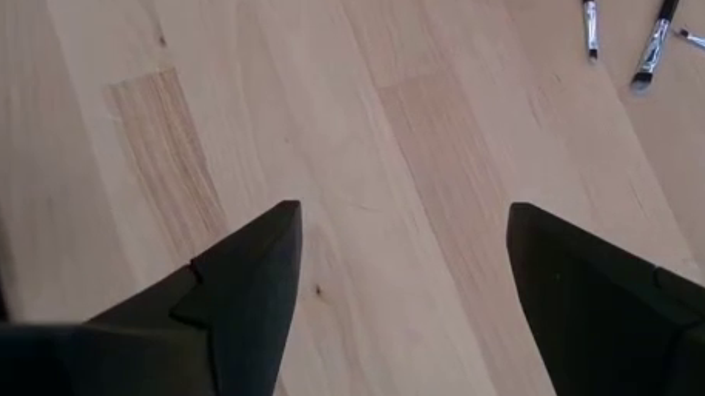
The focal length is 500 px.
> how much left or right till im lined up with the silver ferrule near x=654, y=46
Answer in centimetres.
Right by 16.9 cm
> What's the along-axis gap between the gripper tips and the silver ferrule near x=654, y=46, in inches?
8.4 in
